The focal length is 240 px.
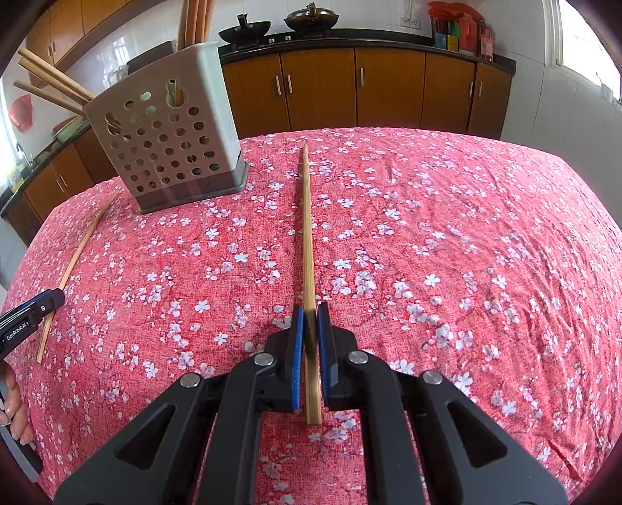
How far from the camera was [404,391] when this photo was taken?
6.5 centimetres

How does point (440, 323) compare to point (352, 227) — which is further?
point (352, 227)

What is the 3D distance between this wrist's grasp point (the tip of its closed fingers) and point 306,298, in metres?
0.01

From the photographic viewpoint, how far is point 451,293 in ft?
0.43

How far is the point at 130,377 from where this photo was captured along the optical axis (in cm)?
10.8

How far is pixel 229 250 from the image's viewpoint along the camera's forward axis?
0.17 metres

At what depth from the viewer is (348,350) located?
0.274 ft

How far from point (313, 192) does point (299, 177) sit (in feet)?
0.10

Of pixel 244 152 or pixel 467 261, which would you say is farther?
pixel 244 152

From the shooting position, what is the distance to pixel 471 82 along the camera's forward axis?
0.95 metres

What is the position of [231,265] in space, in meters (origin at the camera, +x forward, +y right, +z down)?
(0.162, -0.055, 0.009)

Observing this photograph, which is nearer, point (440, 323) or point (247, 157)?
point (440, 323)

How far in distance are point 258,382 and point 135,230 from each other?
0.747ft

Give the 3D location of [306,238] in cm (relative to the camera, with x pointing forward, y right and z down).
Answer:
(16.4, -0.3, -1.0)

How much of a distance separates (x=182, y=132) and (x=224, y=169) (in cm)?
5.4

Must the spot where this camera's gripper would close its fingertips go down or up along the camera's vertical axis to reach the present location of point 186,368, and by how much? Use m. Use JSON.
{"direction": "down", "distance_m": 0.031}

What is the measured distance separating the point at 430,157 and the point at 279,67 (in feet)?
3.69

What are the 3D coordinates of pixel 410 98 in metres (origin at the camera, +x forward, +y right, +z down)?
(1.094, 0.579, -0.894)

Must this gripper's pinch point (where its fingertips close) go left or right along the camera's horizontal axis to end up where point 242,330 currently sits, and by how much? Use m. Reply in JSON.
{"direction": "left", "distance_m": 0.040}

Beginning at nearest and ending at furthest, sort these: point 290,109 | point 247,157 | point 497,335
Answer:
point 497,335 → point 247,157 → point 290,109

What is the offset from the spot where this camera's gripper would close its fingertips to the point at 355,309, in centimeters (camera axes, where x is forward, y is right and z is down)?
(0.3, 2.4, -0.4)

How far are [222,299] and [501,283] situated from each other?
191mm

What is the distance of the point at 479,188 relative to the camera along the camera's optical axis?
0.652 feet

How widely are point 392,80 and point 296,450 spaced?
1.47m

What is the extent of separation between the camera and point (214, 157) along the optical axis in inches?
7.48

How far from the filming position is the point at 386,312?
12.9 centimetres

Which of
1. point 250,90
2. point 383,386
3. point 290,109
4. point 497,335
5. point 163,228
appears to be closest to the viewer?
point 383,386
